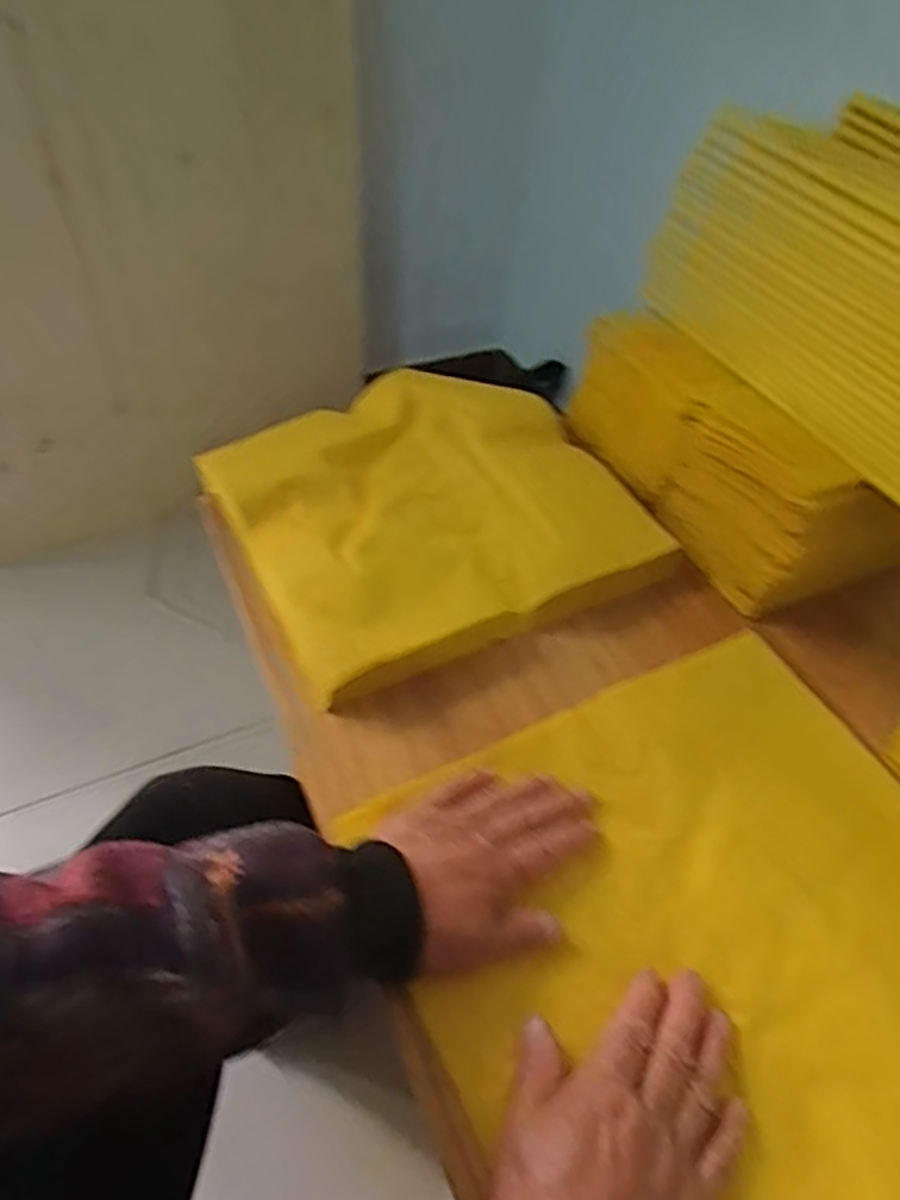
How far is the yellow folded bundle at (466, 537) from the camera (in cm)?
60.8
